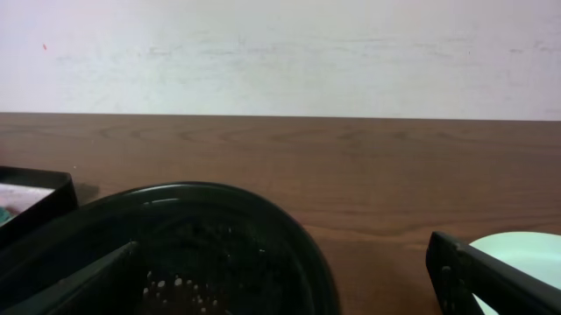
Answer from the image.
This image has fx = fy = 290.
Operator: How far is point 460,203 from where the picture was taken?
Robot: ~358 mm
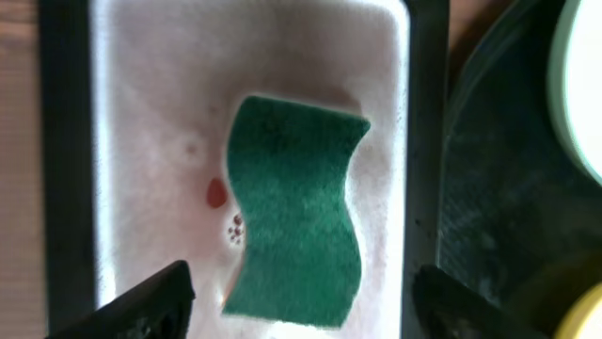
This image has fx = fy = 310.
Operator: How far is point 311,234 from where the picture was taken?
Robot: ~158 mm
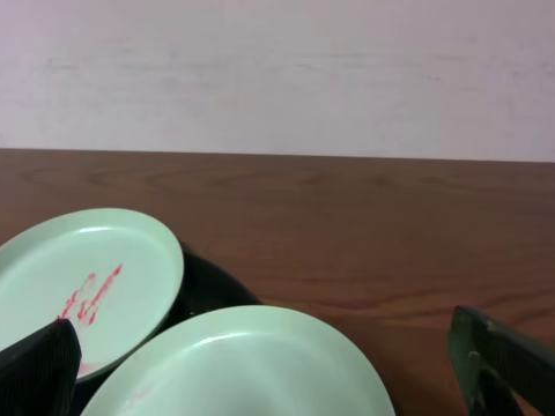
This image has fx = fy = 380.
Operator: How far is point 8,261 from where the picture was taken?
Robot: ~326 mm
